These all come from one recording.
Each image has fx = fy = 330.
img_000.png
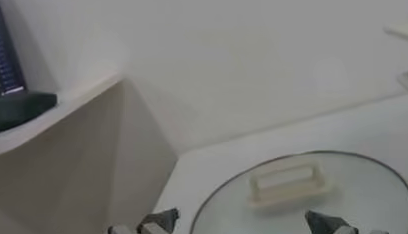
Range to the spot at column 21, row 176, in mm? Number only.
822
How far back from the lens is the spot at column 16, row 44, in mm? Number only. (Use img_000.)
713
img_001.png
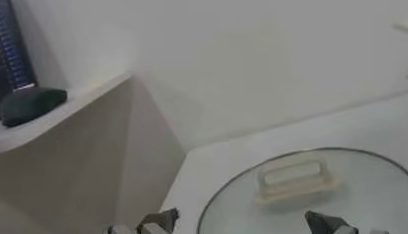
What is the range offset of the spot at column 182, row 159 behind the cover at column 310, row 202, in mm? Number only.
346
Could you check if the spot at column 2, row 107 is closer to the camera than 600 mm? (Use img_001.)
Yes.
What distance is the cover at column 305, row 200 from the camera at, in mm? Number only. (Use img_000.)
413
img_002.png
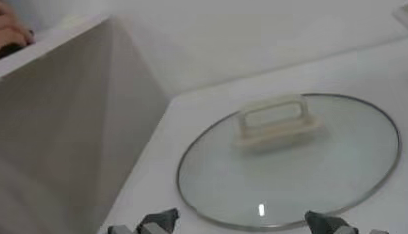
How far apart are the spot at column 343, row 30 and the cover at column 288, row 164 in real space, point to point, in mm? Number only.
354
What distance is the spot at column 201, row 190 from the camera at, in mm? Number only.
384
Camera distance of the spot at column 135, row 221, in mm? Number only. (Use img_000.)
817
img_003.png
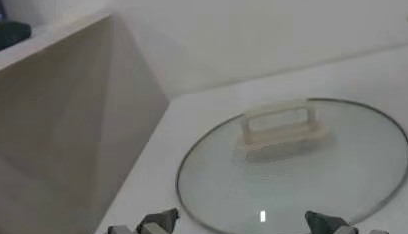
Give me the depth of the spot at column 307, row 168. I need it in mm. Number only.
360
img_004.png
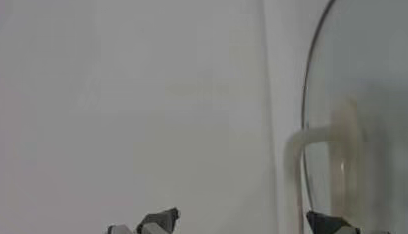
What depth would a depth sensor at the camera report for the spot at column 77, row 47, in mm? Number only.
453
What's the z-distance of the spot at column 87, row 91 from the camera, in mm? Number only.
465
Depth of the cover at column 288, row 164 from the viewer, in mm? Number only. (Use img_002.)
379
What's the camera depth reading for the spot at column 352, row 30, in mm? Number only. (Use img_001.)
586
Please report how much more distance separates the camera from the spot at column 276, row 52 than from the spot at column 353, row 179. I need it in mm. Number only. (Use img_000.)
204
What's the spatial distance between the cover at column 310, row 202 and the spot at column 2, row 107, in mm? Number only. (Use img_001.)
413
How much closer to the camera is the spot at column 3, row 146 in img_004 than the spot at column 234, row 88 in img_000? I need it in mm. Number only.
193
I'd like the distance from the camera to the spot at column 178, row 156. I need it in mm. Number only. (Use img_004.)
491
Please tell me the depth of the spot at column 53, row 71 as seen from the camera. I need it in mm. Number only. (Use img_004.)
456
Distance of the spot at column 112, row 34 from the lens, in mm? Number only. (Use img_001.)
682
